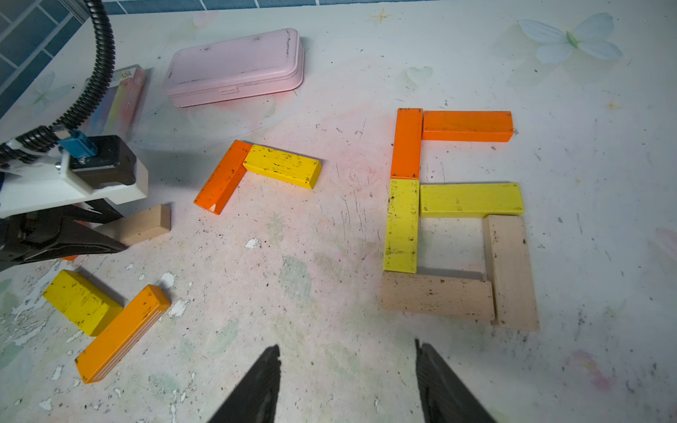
What's the hand-relative offset to the pink case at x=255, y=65?
Answer:
The move is 4.8 inches to the left, 4.7 inches up and 12.3 inches forward.
What's the hand-relative offset to the orange bar at x=487, y=127?
Answer:
The move is 6.0 inches to the right, 2.2 inches up and 8.1 inches forward.
sideways offset the yellow block at x=88, y=307 vs gripper
Answer:
10.4 inches to the left, more or less.
